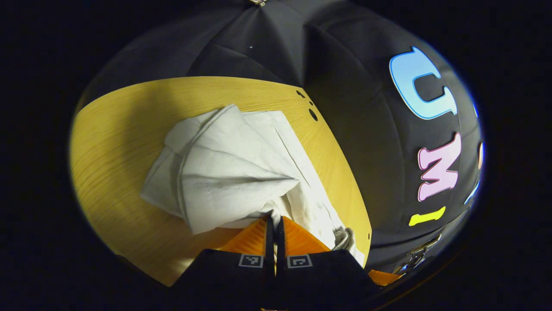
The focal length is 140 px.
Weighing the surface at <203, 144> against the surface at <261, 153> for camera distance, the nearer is the surface at <203, 144>.
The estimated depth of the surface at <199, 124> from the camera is 0.112 metres.
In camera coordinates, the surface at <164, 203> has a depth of 0.074 metres.
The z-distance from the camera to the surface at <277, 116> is 0.236 metres.
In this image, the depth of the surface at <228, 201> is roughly 0.102 metres.
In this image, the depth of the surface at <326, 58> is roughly 0.366 metres.
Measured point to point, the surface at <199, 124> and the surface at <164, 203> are 0.085 metres apart.
